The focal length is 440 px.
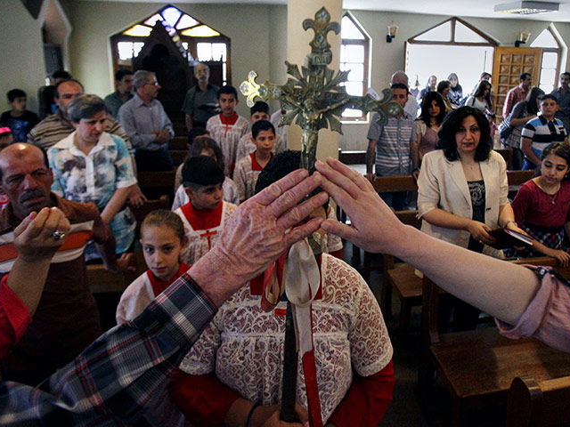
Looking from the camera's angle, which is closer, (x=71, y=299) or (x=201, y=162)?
(x=71, y=299)

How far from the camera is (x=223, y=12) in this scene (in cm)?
1026

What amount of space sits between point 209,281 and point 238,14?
34.9 feet

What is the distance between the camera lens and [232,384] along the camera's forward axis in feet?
4.60

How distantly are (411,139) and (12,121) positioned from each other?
4.38 metres

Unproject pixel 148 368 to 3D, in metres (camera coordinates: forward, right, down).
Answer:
(0.82, -0.25, 0.29)

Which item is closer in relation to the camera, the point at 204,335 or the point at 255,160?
the point at 204,335

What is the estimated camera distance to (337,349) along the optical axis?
52.7 inches

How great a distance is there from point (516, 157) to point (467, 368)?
4925mm

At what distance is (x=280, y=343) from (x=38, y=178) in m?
1.24

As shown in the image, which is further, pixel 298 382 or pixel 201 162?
pixel 201 162

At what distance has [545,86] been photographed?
13149 millimetres

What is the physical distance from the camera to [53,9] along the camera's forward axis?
842 cm

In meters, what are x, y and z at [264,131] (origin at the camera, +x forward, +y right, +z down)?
(3.56, -0.16, -0.66)

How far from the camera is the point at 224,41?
34.2 feet

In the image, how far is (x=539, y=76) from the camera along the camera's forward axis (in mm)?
12317

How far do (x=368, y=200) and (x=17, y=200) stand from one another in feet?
5.07

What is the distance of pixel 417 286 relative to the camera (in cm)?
297

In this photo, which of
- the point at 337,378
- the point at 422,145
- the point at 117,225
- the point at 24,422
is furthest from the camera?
the point at 422,145

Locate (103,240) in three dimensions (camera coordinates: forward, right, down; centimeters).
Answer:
(223, -91, 14)

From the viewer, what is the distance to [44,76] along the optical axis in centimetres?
692

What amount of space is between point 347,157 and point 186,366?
5291 millimetres

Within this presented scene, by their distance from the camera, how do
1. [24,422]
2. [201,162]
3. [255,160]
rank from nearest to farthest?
[24,422], [201,162], [255,160]
